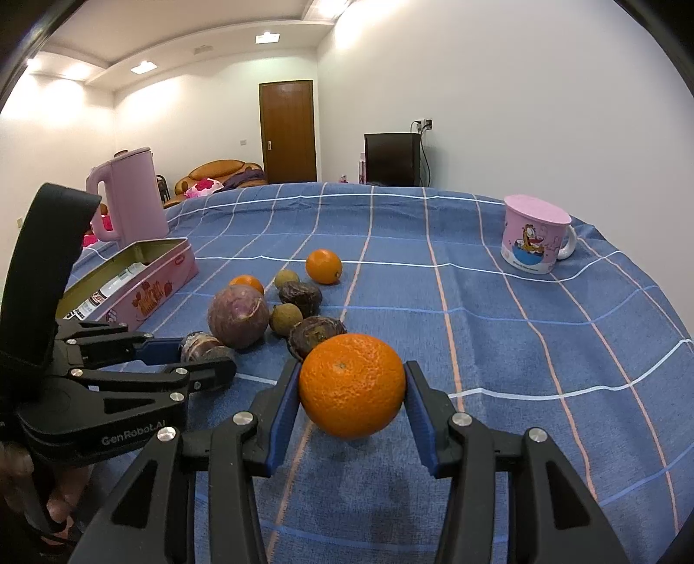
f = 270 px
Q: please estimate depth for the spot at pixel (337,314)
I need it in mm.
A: 232 mm.
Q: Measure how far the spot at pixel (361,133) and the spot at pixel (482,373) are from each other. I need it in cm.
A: 282.7 cm.
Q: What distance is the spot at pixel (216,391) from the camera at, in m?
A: 0.161 m.
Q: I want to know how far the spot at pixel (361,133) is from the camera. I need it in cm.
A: 237.9 cm.
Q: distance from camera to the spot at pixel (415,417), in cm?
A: 8.7 cm.
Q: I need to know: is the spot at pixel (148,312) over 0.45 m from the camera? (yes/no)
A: No.
